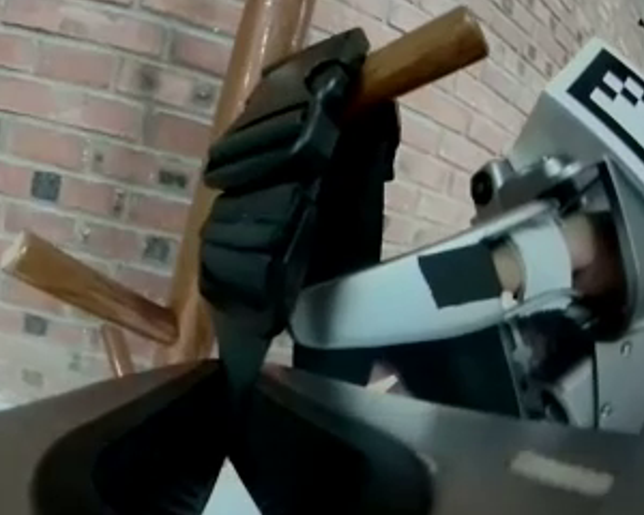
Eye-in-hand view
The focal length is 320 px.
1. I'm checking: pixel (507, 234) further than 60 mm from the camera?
Yes
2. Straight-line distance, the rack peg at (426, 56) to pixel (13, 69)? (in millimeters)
About 479 mm
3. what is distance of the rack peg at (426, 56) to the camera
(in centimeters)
About 8.6 cm
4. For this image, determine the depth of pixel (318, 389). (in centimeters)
About 8.7 cm
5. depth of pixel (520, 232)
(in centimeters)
About 11.1 cm
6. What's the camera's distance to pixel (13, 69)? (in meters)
About 0.244 m
